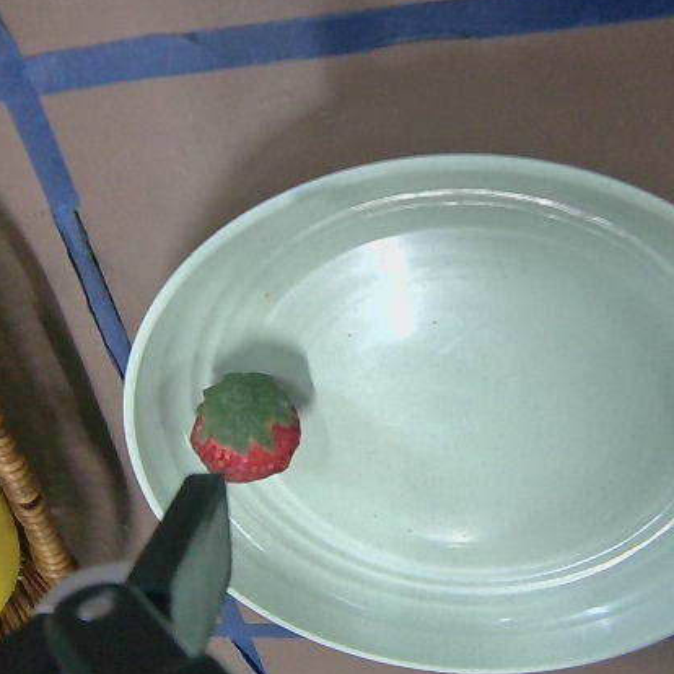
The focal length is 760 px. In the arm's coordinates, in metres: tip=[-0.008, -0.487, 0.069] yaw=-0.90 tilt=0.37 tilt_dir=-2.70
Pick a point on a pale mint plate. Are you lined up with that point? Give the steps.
Pale mint plate: pixel (512, 344)
Spot straight below the gripper: (463, 319)
Gap right in the image ≈ 0.014 m
Gap up in the image ≈ -0.008 m
Image right, in the arm's axes = (cos(yaw), sin(yaw)) = (cos(-0.90), sin(-0.90)) = (0.622, -0.783)
Image up, in the arm's axes = (-sin(yaw), cos(yaw)) = (0.783, 0.622)
Move = gap right × image right + gap up × image up = 0.014 × (0.622, -0.783) + (-0.008) × (0.783, 0.622) = (0.002, -0.016) m
Goal = tip + move = (-0.008, -0.487) + (0.002, -0.016) = (-0.006, -0.503) m
Distance to move = √(0.002² + (-0.016)²) = 0.016 m
Lined up (within 0.02 m)? 0.016 < 0.02, so yes
